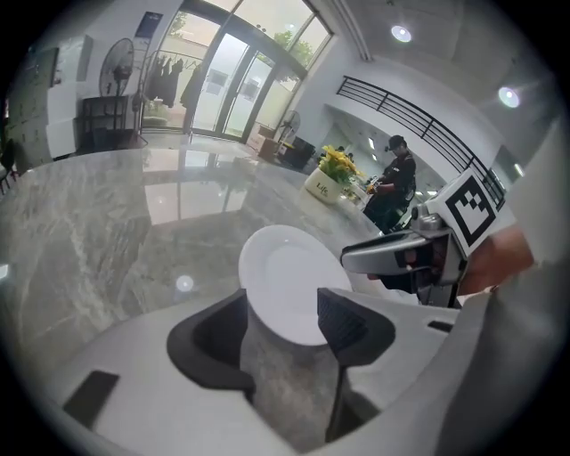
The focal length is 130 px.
[INFO] deeper object, the spot at pixel (244, 166) vs the spot at pixel (264, 216): the spot at pixel (244, 166)
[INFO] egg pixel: not in the image
[INFO] farthest of the plate and the spot at pixel (264, 101): the spot at pixel (264, 101)
